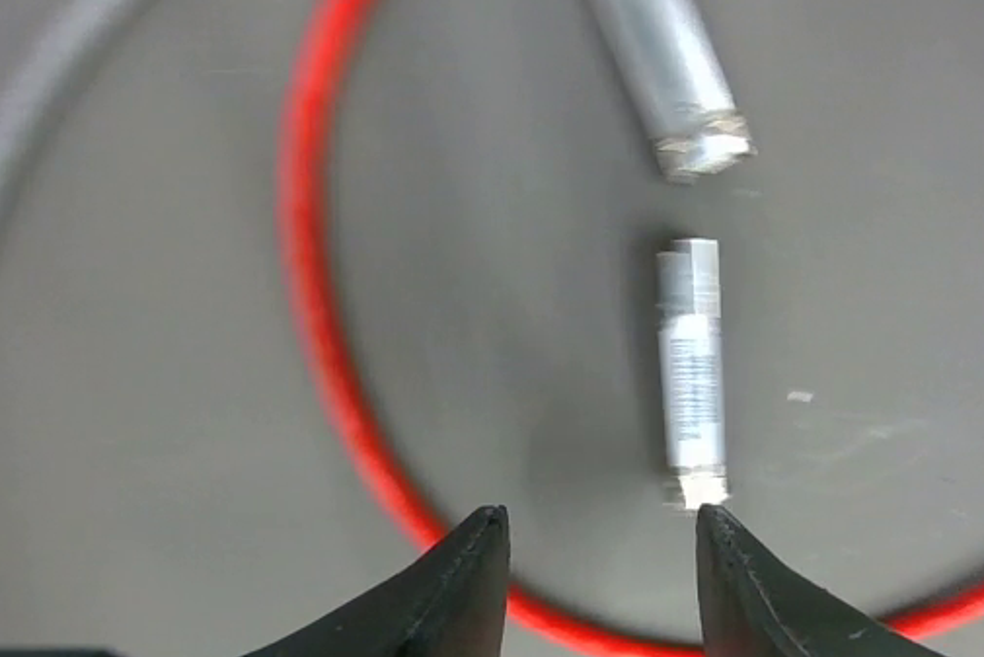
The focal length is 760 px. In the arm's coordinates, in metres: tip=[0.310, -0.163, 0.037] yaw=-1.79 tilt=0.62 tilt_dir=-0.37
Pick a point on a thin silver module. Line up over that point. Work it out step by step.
Thin silver module: pixel (690, 351)
Where the gripper would land: (590, 488)
Offset right in the image ~ 0.020 m
Offset up in the image ~ 0.031 m
Image right, in the arm's axes = (cos(yaw), sin(yaw)) = (cos(-1.79), sin(-1.79)) = (-0.217, -0.976)
Image up, in the arm's axes = (-sin(yaw), cos(yaw)) = (0.976, -0.217)
Move = offset right * image right + offset up * image up = 0.020 * (-0.217, -0.976) + 0.031 * (0.976, -0.217) = (0.026, -0.026) m
Goal = tip + move = (0.310, -0.163) + (0.026, -0.026) = (0.336, -0.189) m
Length of the move = sqrt(0.026**2 + (-0.026)**2) = 0.037 m
Lined up before moving (within 0.02 m)? 0.037 >= 0.02, so no
